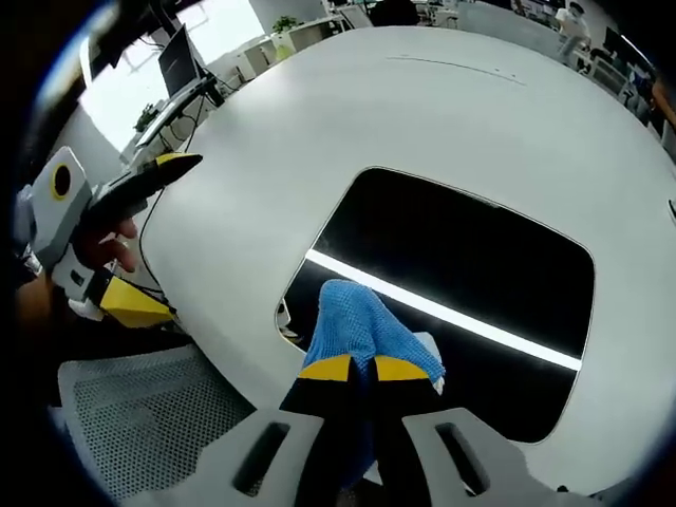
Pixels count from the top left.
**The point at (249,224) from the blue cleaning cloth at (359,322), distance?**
156 millimetres

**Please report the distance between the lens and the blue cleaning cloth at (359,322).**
123 millimetres

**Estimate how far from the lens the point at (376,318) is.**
128 millimetres

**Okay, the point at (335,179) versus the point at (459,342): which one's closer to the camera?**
The point at (459,342)

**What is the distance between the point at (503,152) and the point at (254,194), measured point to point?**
278 millimetres

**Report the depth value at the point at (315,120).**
260 millimetres

